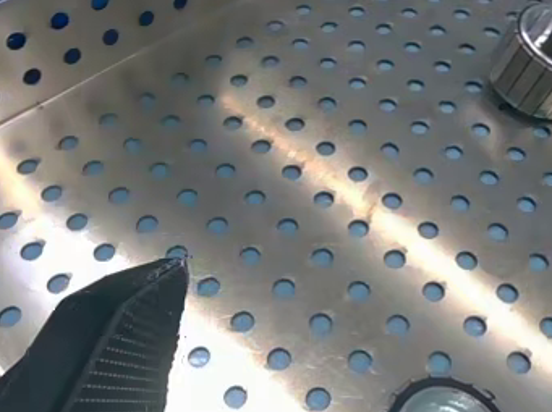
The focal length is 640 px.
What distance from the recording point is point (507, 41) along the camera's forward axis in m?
0.232

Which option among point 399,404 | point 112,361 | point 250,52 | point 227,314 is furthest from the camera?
point 250,52

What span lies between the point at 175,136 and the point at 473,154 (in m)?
0.109

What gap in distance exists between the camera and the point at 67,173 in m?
0.226

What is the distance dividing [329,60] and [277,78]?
0.024m

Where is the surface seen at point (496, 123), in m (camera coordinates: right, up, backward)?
(0.085, 0.032, -0.240)

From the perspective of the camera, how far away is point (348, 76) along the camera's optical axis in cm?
25.4

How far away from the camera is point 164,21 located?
261mm

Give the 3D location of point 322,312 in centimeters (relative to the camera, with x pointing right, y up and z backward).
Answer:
(1.5, -3.2, -19.3)

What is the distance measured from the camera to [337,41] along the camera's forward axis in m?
0.266

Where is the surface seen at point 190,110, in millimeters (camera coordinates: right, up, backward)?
(-31, 36, -243)

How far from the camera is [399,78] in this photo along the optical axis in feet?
0.834

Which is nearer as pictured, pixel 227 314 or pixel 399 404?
pixel 399 404

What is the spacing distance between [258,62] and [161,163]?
0.204 feet

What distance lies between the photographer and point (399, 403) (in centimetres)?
14.4

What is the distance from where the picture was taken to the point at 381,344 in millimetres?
186

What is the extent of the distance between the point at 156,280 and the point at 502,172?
0.169 meters

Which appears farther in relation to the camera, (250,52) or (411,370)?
(250,52)

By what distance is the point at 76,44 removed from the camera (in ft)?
0.787

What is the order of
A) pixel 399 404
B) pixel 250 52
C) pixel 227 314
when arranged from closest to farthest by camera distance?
1. pixel 399 404
2. pixel 227 314
3. pixel 250 52

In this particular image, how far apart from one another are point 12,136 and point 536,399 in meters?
0.196

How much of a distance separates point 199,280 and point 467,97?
12.8cm
